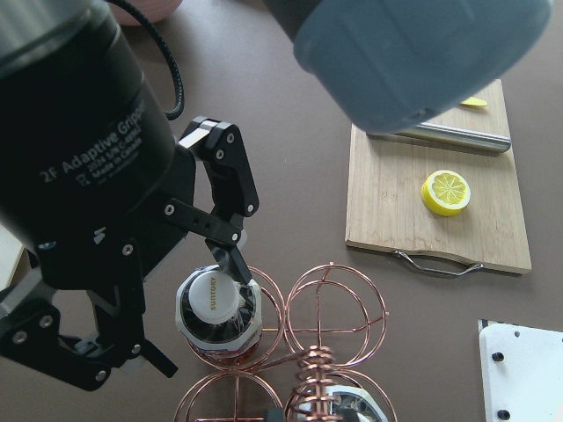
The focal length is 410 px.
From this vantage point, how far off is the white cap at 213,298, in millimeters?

304 millimeters

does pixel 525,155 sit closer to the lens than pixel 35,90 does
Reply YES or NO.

NO

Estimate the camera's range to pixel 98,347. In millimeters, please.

201 millimeters

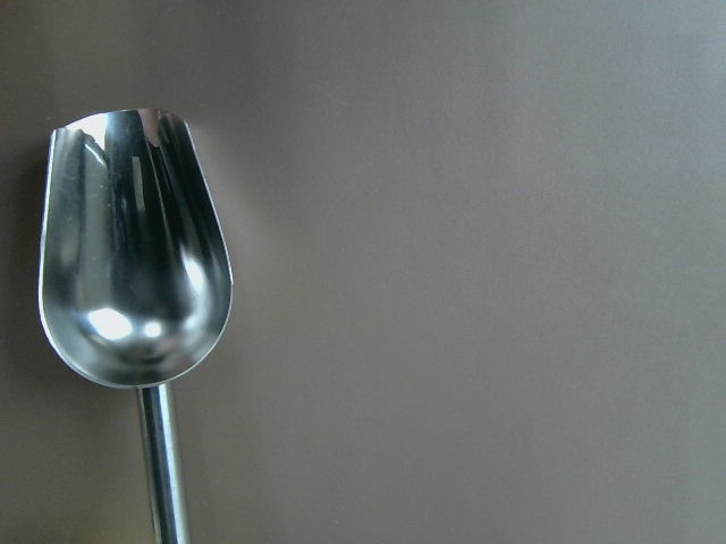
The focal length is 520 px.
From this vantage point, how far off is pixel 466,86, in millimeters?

300 millimeters

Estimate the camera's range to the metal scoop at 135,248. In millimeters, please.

281 millimeters

